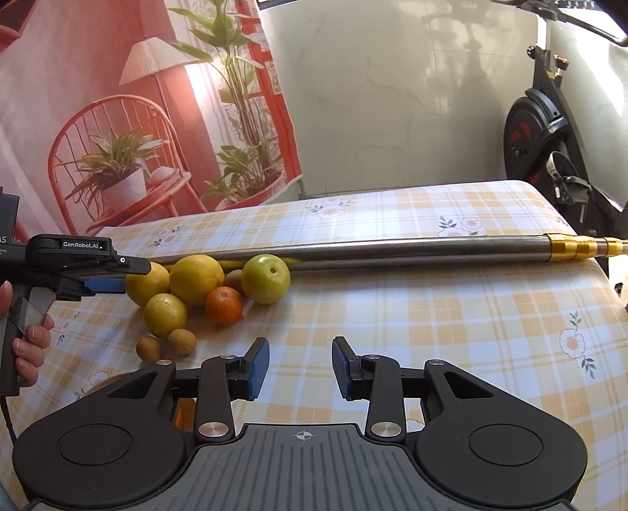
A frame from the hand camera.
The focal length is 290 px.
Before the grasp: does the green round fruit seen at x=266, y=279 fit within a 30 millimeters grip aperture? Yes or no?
No.
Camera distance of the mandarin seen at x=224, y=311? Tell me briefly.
Around 266 millimeters.
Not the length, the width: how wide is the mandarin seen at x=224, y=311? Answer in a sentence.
It measures about 39 millimeters.
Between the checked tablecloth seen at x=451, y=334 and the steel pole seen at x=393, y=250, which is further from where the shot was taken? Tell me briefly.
Looks like the steel pole.
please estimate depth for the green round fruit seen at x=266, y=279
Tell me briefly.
Somewhere near 264 millimeters.
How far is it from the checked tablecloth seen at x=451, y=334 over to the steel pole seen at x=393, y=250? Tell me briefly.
Close to 98 millimeters.
